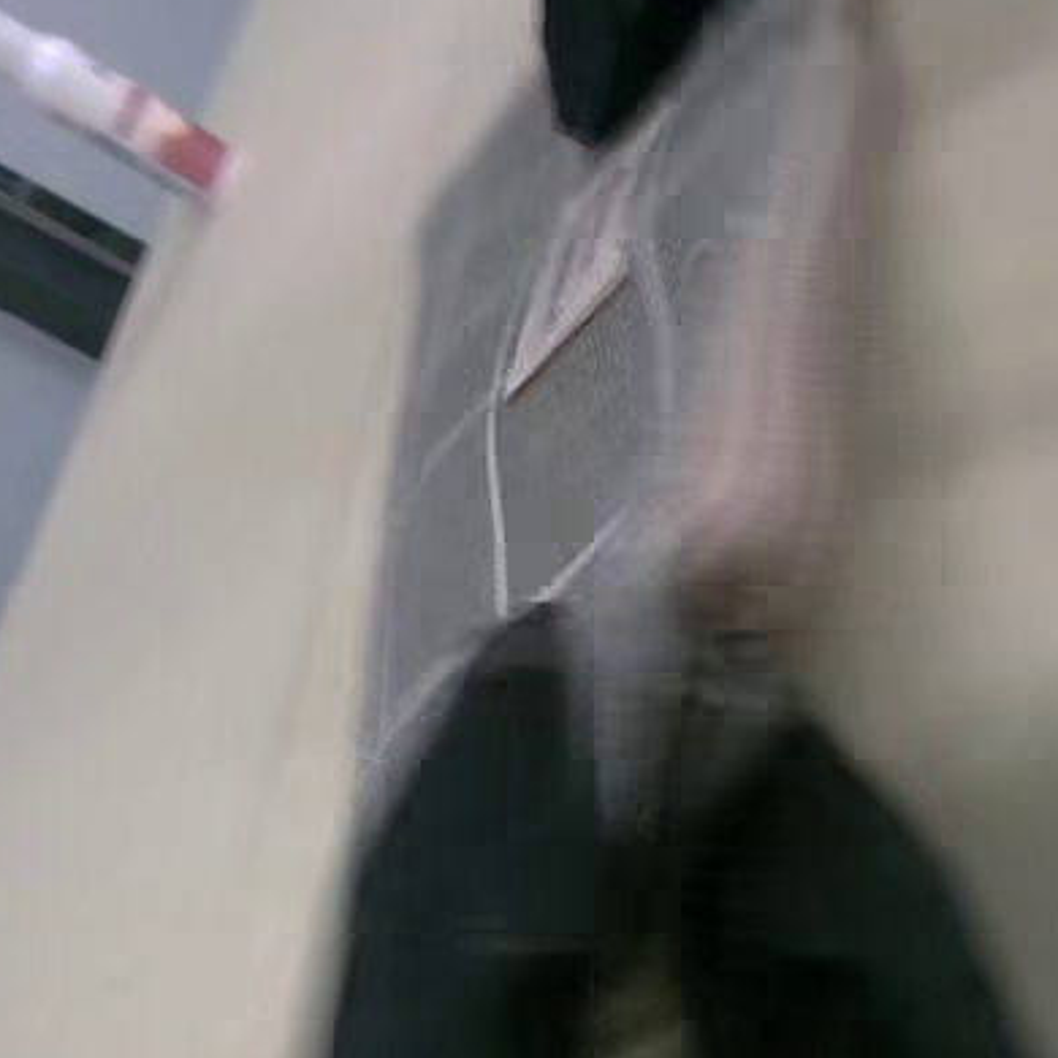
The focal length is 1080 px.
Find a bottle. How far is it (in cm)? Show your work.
Location: (88, 96)
Opposite edges: (77, 129), (113, 71)
Size in the image = √((113 − 77)² + (129 − 71)²) = 68 px
True size ≈ 3.6 cm
Distance from the camera = focal length × true size / size in the image = 1080 × 3.6 / 68 = 57.2 cm
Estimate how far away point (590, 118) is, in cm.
17.3
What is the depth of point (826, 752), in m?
0.074
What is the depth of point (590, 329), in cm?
15.4
